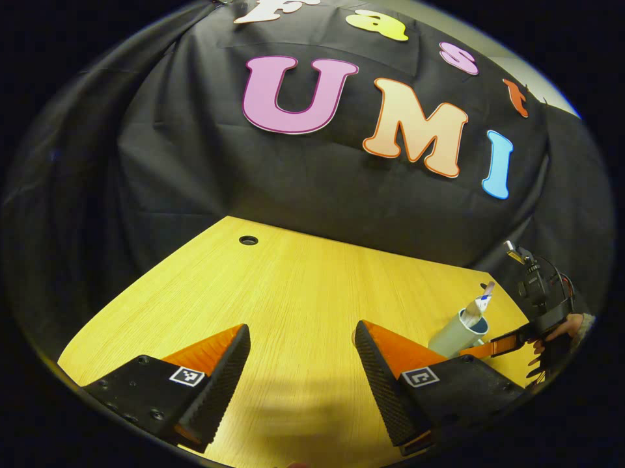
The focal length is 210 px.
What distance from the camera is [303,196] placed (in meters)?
0.600

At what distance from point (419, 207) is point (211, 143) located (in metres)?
0.675

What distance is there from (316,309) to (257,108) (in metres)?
0.583

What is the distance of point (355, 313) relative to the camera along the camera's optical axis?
379 mm

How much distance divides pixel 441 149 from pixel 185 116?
0.775m

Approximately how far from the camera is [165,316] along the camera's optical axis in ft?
0.840

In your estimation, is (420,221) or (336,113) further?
(420,221)

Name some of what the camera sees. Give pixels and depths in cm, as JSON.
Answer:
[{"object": "cup", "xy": [454, 335], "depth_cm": 24.4}]

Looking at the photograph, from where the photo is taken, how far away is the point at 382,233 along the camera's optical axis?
0.644m

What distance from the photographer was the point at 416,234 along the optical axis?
24.99 inches

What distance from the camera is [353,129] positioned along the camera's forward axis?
0.495 m

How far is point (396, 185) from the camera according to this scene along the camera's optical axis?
568 millimetres

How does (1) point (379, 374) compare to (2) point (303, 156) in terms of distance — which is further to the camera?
(2) point (303, 156)

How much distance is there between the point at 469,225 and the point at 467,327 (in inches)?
21.25

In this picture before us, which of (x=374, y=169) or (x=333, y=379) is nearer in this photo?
(x=333, y=379)

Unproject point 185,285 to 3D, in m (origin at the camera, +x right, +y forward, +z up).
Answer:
(-0.248, 0.340, -0.112)

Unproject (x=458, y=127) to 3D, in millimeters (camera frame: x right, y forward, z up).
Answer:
(469, 457, 388)

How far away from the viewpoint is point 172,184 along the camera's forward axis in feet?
1.730
